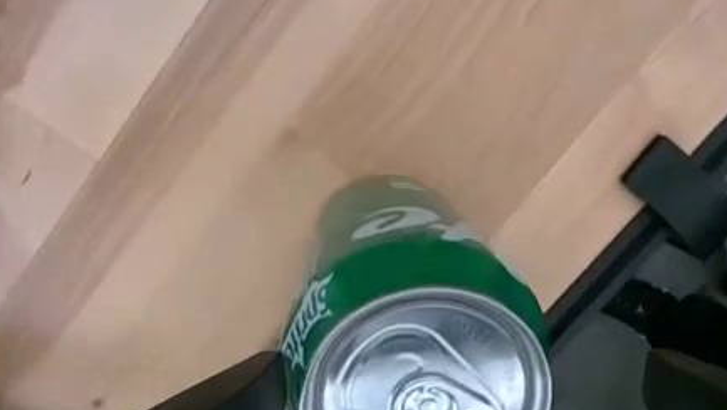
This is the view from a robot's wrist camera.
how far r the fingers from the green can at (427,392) 9mm.
